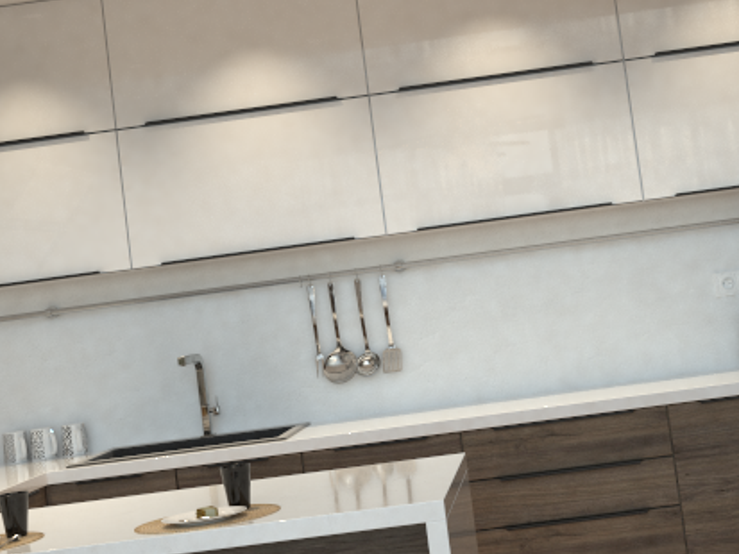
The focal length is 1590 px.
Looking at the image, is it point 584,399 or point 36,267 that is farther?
point 36,267

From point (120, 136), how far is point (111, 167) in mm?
106

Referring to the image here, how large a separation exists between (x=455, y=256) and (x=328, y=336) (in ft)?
1.74

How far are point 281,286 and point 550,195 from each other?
1.04 m

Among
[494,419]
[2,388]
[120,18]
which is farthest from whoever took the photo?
[2,388]

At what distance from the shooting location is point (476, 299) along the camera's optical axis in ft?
18.3

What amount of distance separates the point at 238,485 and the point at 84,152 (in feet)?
7.36

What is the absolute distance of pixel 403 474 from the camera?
371 centimetres

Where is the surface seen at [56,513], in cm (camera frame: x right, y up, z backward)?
(-74, -56, -391)

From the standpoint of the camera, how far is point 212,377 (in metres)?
5.68

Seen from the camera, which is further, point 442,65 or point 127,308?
point 127,308

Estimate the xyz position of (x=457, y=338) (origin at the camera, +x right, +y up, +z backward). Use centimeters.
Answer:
(31, -21, -558)

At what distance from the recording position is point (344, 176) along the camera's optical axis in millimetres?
5301

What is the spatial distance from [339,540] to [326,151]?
6.94 feet

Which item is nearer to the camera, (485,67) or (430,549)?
(430,549)

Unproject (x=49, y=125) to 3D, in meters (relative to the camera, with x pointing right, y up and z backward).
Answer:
(-1.08, 0.51, -5.41)

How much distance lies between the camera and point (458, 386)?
220 inches

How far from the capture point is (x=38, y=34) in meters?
5.42

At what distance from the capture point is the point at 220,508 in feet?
11.3

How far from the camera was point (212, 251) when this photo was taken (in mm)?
5353

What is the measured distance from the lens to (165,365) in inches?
224

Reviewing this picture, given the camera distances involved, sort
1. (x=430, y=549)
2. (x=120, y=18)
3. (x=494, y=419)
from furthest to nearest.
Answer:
(x=120, y=18), (x=494, y=419), (x=430, y=549)

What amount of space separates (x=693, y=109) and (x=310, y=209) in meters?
1.32
